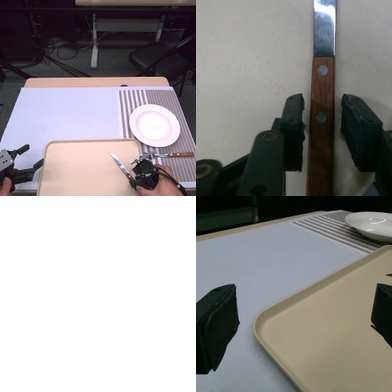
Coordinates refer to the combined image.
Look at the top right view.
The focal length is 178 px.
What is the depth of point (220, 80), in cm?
12.7
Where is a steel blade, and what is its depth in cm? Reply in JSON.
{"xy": [324, 35], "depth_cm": 11.2}
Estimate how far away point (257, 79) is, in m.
0.122
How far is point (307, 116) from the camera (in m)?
0.099
